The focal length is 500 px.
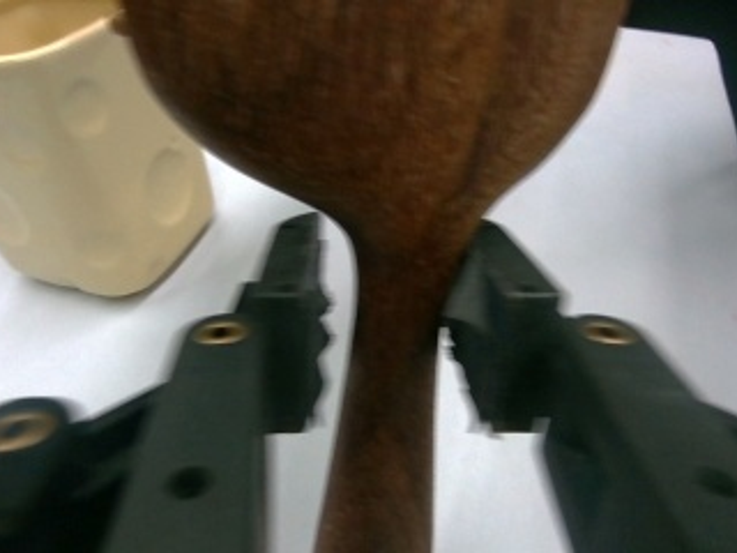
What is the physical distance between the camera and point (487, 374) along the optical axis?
0.082 m

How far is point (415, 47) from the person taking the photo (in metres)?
0.077

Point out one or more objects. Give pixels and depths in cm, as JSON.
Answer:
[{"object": "handle", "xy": [385, 441], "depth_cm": 9.4}, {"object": "cup", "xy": [58, 150], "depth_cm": 16.5}]

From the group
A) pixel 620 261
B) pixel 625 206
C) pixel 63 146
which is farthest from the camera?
pixel 625 206

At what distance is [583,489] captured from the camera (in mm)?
66

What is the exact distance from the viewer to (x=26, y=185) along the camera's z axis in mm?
176

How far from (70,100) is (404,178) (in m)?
0.133

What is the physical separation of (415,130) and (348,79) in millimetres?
14

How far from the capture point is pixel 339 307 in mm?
221

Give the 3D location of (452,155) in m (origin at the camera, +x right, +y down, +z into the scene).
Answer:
(0.014, -0.021, 0.087)

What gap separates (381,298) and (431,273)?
0.011 meters

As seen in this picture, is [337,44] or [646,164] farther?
[646,164]

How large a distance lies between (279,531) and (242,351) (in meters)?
0.107

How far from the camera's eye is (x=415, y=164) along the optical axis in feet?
0.284

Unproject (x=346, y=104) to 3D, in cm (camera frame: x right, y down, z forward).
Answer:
(-0.4, -2.8, 8.0)

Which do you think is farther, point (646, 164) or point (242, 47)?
point (646, 164)

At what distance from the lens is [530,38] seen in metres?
0.081

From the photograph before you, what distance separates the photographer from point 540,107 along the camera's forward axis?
87mm
